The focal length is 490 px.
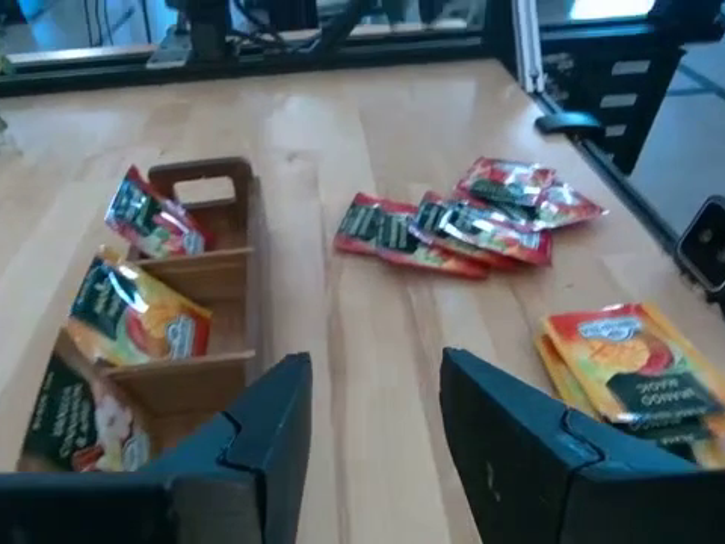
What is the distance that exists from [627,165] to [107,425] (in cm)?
75.9

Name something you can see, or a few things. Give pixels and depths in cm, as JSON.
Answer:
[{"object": "brown three-compartment tray", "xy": [228, 284], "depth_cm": 28.6}]

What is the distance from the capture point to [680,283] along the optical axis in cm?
32.0

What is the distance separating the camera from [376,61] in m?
0.61

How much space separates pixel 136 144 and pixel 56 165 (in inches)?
3.06

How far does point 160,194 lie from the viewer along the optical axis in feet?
1.06

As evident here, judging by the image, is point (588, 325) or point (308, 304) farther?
point (308, 304)

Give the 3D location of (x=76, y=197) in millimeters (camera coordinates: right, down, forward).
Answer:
(-249, -65, 407)

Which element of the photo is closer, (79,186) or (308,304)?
(308,304)

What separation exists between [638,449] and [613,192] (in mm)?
381

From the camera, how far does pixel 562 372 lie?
0.26 metres

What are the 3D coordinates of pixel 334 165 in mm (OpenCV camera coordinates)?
(-26, -95, 437)

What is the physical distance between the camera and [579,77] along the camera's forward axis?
64.4 centimetres

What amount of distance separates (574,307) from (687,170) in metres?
1.93

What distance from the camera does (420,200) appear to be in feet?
1.29

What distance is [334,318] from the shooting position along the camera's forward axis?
299 mm

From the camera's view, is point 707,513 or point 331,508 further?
point 331,508

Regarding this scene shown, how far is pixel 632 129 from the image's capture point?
2.260ft
